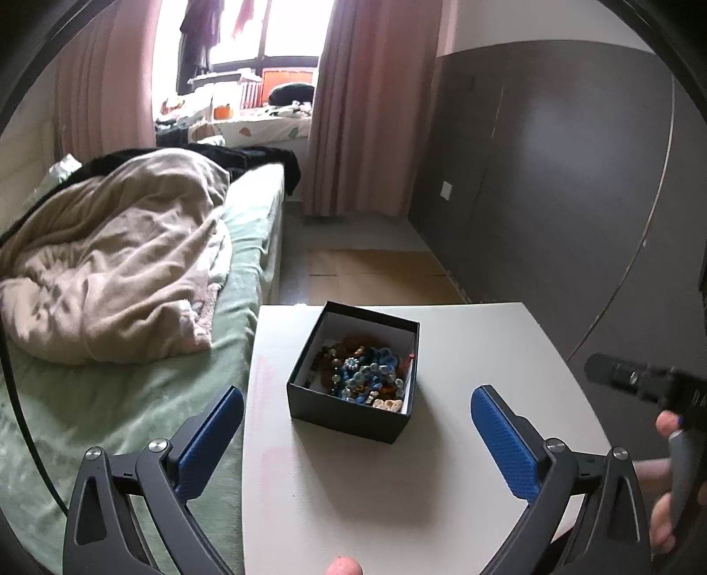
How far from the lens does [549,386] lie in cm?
29.5

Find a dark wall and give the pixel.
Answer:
(575, 177)

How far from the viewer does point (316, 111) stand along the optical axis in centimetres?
115.1

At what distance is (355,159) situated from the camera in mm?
1413

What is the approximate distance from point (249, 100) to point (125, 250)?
212.9 centimetres

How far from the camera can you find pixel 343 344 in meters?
0.29

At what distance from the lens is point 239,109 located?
5.381 feet

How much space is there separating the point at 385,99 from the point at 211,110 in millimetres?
1062

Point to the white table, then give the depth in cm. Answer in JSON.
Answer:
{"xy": [464, 465], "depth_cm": 22.0}

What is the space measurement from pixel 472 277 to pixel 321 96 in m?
1.19

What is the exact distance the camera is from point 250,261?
46.7cm

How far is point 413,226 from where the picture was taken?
1719 mm

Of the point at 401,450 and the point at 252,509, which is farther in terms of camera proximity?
the point at 401,450

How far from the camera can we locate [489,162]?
2.984 ft

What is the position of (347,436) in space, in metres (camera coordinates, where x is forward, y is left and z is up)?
(0.236, 0.008, -0.122)

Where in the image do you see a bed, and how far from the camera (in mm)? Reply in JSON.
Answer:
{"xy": [146, 398], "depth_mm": 222}

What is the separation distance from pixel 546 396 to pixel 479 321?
155 mm

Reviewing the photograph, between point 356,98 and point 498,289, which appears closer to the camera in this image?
point 498,289

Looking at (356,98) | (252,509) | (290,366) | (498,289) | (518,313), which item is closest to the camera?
(252,509)

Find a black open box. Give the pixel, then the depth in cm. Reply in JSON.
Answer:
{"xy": [349, 416], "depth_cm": 21.6}

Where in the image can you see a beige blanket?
(115, 261)

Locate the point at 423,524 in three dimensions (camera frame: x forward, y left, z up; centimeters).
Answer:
(17.3, -5.8, -18.6)
